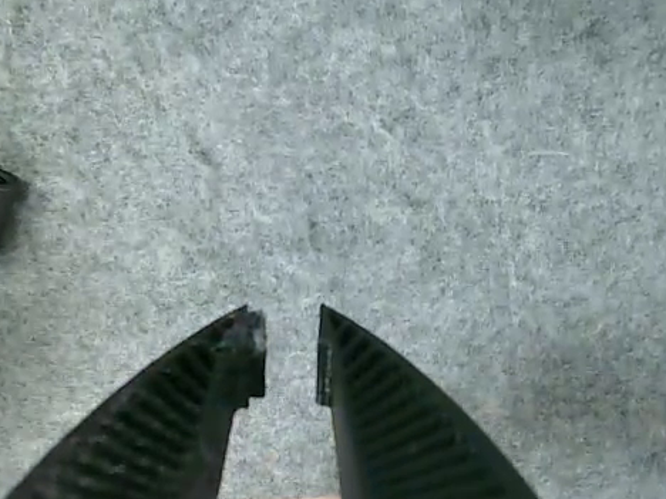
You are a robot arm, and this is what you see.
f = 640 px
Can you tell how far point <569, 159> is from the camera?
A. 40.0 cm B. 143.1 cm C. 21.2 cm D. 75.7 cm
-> C. 21.2 cm
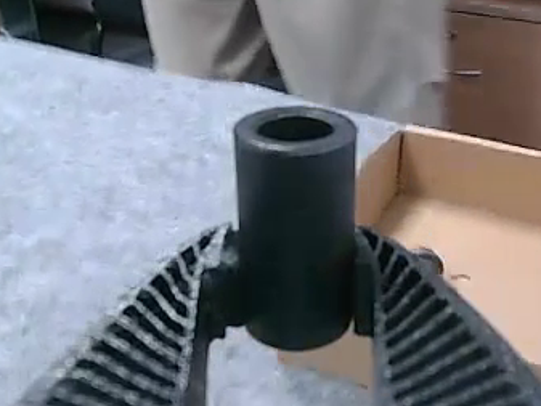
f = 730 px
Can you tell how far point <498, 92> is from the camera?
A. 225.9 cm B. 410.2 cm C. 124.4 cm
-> C. 124.4 cm
